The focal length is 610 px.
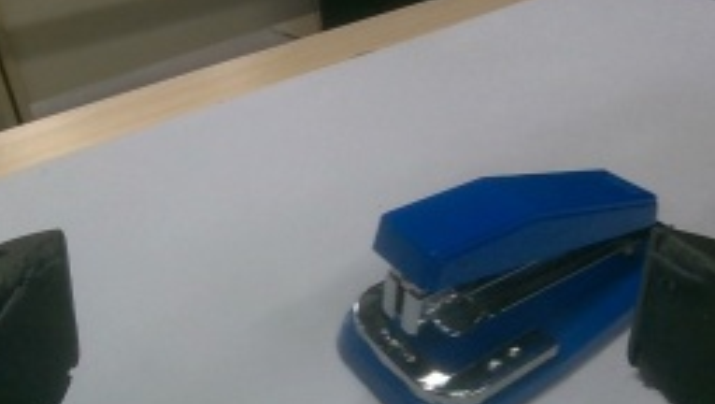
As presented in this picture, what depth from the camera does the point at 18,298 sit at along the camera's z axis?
72 millimetres

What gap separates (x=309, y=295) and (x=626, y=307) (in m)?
0.111

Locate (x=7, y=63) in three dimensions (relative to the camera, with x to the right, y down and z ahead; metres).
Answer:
(-0.758, -0.301, 1.243)

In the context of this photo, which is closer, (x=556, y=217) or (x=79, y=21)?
(x=556, y=217)

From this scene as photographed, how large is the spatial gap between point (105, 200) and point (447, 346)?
17.7cm

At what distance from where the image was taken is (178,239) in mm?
254

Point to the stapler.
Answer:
(500, 281)

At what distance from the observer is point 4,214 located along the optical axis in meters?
0.265

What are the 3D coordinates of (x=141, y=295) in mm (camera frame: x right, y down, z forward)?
(-83, 36, 225)

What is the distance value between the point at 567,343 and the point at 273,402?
0.096 metres

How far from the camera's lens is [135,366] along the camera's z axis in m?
0.198

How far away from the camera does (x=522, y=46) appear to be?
0.433 metres

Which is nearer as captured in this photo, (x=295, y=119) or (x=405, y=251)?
(x=405, y=251)

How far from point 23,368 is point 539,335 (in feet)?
0.528

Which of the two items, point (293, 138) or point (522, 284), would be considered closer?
point (522, 284)

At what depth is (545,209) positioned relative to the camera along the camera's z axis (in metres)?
0.189

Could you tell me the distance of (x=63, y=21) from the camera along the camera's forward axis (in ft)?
4.234

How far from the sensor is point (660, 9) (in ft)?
1.618
